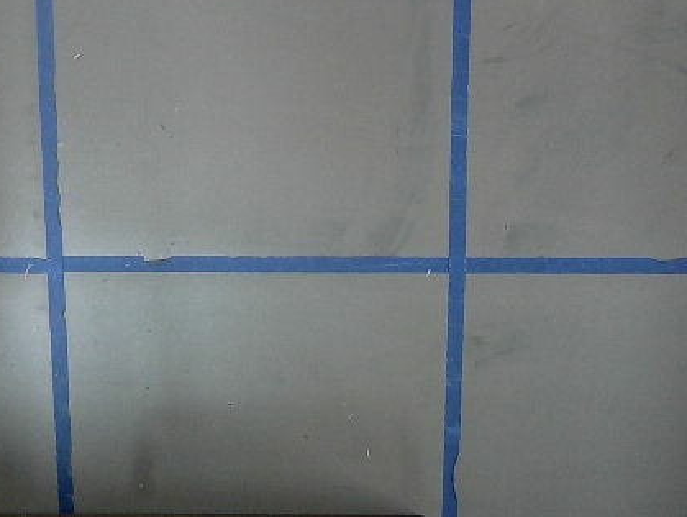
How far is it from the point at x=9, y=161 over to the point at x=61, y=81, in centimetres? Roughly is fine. Straight line: 6 cm.
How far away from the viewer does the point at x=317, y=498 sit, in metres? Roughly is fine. Approximately 0.48 m.
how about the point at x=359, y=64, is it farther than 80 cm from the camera No.
